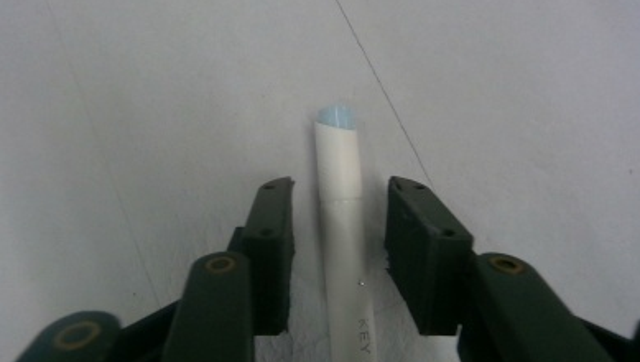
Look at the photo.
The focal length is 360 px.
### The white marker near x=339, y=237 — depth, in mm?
100 mm.

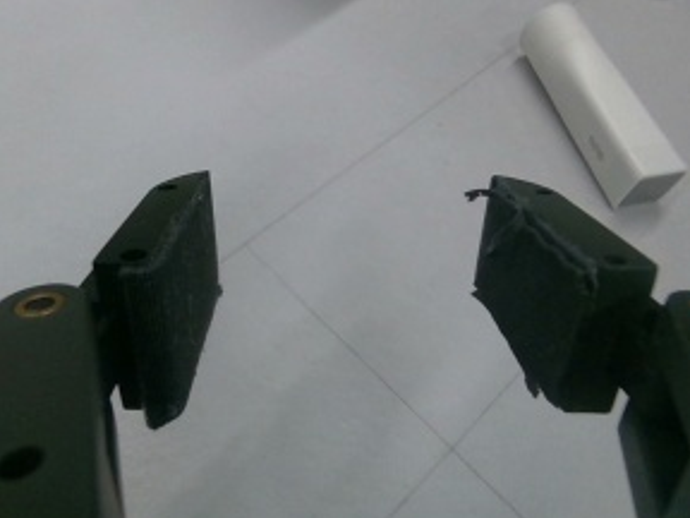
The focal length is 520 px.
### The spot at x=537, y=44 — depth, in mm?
218 mm.

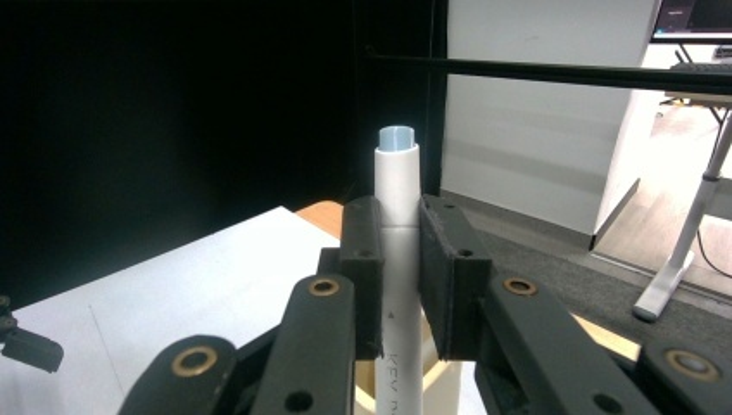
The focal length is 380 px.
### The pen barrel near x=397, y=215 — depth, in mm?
98 mm.

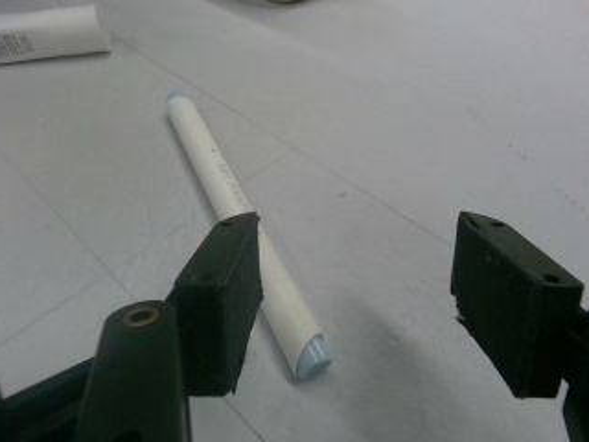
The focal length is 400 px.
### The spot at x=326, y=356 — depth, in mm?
114 mm.

